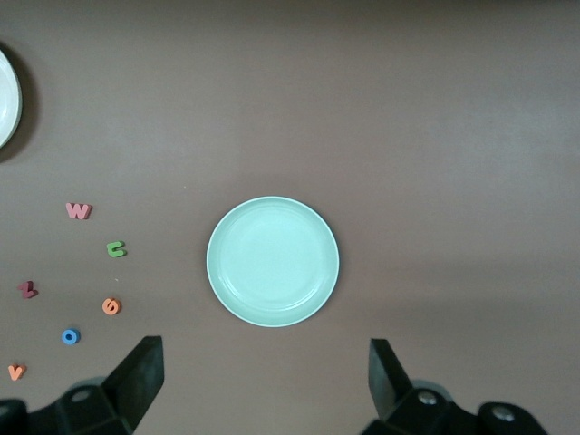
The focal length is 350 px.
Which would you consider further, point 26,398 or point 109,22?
point 26,398

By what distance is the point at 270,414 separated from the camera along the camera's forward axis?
571 millimetres

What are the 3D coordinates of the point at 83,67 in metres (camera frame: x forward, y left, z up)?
(0.534, 0.320, 0.233)

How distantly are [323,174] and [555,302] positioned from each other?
408mm

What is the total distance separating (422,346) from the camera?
1.801 ft

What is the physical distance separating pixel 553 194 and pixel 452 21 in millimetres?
297

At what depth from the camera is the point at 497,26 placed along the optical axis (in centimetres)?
50.3

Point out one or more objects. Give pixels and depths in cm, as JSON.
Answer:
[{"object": "green plate", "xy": [272, 261], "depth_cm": 54.3}]

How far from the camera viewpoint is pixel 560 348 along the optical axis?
53.9cm

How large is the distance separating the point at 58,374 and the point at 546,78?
35.30 inches

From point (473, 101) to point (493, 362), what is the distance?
404 millimetres

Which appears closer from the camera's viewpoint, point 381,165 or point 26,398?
point 381,165

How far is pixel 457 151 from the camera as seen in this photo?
521mm

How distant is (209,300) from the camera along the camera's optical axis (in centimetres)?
55.8

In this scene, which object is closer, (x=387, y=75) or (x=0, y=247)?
(x=387, y=75)

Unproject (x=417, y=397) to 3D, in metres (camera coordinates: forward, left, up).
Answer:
(0.105, -0.038, -0.054)

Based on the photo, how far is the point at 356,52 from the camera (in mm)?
514

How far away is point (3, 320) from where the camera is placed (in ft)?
1.893
